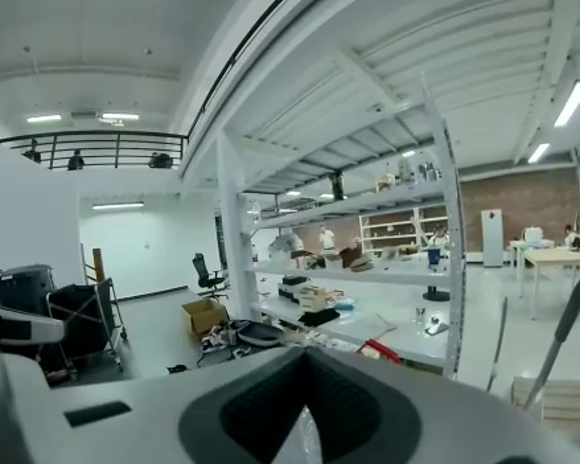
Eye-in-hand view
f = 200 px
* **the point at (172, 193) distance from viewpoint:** 520 cm
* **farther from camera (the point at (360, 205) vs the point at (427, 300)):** the point at (427, 300)
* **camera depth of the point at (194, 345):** 180 cm
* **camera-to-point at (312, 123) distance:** 272 cm
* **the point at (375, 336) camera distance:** 104 cm
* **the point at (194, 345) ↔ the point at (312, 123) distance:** 318 cm
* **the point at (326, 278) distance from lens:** 126 cm
